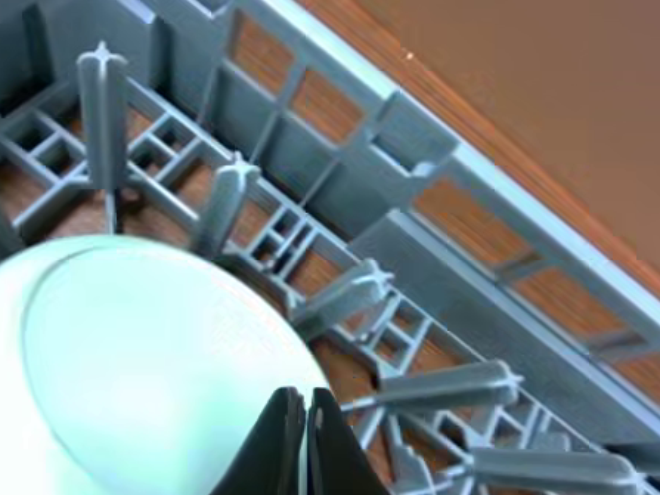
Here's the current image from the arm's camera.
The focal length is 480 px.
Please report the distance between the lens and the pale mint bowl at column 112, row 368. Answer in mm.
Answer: 92 millimetres
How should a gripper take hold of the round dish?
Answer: Gently pinch it by the rim.
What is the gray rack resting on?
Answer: A brown wooden surface.
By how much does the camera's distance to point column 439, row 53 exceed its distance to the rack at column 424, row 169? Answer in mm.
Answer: 149 millimetres
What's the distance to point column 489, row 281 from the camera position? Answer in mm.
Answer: 209 millimetres
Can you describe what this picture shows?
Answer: A close-up of a gray plastic dish rack with upright pegs on a brown wooden surface, with a pale mint round dish in it and dark gripper tips at the bottom edge.
